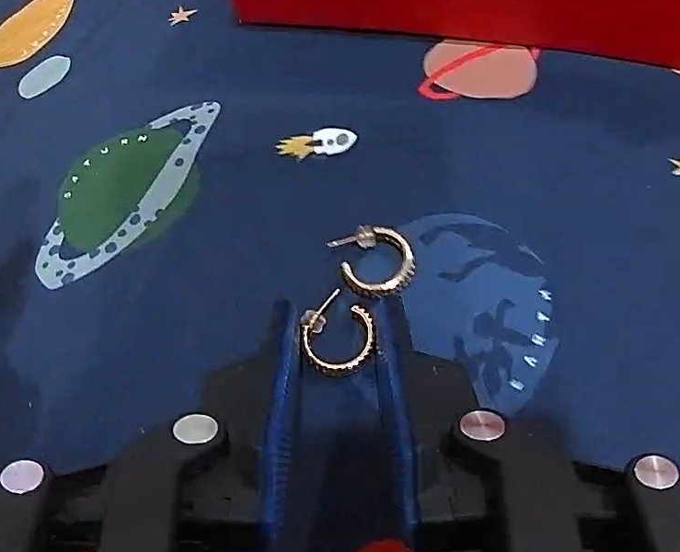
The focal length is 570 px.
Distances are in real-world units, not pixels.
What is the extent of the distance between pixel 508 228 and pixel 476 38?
0.068 meters

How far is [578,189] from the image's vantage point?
0.450 ft

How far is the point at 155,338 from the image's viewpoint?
5.40 inches

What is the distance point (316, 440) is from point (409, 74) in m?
0.108

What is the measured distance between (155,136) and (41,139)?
1.89 inches

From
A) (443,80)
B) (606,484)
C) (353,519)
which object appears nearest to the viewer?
(606,484)

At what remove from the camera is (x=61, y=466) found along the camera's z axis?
0.124m

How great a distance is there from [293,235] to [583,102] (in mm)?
91

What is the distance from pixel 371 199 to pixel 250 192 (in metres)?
0.033

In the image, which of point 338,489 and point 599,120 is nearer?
point 338,489

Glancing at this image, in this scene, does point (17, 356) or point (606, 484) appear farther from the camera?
point (17, 356)

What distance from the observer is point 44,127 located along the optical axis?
0.179m

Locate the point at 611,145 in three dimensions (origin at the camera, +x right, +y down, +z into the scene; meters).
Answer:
(0.075, -0.033, 0.141)

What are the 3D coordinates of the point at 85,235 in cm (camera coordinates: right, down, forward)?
(-7.4, -1.0, 15.4)

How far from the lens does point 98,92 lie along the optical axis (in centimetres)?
18.3

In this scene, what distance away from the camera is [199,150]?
0.162 meters

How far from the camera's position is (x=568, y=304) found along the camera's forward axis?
125mm

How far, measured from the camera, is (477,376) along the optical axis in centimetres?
12.1

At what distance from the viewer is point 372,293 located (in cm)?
13.3

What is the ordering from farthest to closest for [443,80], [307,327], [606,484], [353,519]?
[443,80] → [307,327] → [353,519] → [606,484]

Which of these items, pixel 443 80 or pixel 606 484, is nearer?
pixel 606 484

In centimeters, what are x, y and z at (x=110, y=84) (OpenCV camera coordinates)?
(-8.2, -6.6, 18.4)

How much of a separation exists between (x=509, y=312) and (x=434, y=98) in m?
0.068
